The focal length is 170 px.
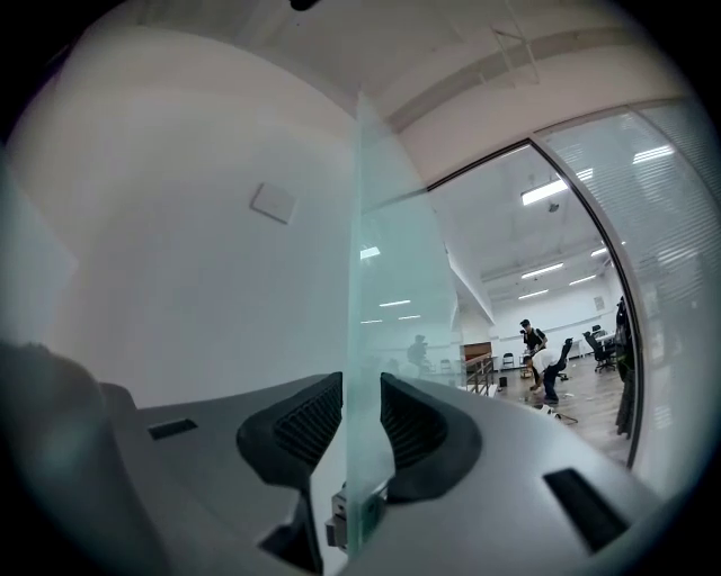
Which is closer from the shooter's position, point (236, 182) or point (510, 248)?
point (236, 182)

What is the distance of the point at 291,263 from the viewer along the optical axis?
1.098ft

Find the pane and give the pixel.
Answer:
(379, 259)

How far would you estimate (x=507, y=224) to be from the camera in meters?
2.815

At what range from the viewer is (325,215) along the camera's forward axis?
17.04 inches

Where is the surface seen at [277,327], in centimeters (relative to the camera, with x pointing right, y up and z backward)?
(-14.9, -7.1, -28.6)

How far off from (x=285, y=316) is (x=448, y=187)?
1464mm

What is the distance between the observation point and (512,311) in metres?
4.528

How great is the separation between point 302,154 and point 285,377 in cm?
58.7

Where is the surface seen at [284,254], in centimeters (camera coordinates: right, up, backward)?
(-15.5, 7.0, -32.8)

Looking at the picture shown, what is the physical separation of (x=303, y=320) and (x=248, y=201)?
27.0 cm

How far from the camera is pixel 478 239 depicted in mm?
3404

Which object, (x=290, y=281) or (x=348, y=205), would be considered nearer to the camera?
(x=290, y=281)

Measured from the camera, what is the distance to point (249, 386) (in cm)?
22.5

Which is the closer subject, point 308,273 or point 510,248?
point 308,273

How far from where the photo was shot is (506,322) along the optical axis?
15.106 feet

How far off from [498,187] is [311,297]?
3.554 meters

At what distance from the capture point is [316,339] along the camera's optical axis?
335 millimetres
